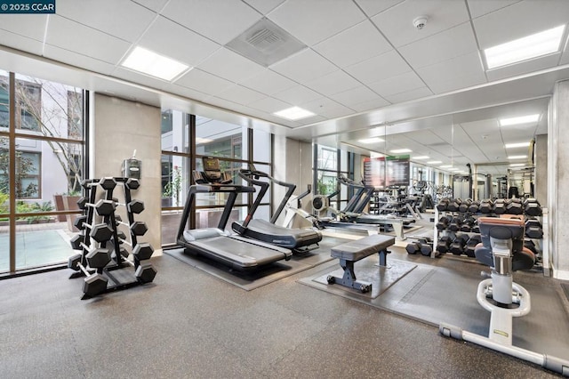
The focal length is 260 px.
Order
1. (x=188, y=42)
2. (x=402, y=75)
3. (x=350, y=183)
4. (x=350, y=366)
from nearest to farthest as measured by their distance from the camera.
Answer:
(x=350, y=366)
(x=188, y=42)
(x=402, y=75)
(x=350, y=183)

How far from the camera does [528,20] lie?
8.25 ft

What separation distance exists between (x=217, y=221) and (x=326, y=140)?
401cm

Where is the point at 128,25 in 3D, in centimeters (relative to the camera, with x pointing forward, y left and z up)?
(264, 160, 168)

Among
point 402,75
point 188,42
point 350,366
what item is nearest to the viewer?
point 350,366

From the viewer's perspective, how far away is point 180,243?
484cm

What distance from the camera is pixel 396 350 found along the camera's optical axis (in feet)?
6.64

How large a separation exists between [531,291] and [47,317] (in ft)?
17.8

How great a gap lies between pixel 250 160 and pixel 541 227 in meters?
5.97

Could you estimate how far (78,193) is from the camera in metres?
4.40

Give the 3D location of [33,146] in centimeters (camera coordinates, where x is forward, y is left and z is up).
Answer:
(394, 384, 66)

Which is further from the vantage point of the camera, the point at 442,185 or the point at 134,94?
the point at 442,185

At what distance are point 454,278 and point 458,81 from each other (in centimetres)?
288

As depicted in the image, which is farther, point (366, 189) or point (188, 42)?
point (366, 189)

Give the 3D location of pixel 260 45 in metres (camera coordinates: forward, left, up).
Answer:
(3.04, 0.29, 1.70)

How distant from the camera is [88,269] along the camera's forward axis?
342 cm

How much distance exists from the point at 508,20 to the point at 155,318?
4.52 m

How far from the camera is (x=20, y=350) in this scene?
79.3 inches

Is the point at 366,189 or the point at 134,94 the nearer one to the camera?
the point at 134,94

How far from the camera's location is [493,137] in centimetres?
634

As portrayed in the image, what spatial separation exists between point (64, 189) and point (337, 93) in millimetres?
4839

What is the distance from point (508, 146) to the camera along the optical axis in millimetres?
6668

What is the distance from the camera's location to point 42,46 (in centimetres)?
299
